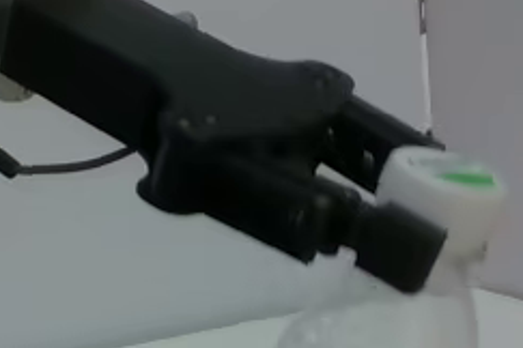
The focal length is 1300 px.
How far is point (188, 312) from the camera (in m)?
0.933
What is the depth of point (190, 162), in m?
0.345
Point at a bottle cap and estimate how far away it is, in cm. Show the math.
Location: (453, 192)
Opposite edges: (384, 170), (495, 226)
Size in pixels = sqrt((495 - 384)^2 + (226 - 170)^2) = 124 px
Actual size ≈ 3.3 cm
Distance = focal length * actual size / size in pixels = 1300 * 3.3 / 124 = 34.6 cm
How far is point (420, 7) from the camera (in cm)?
94.1
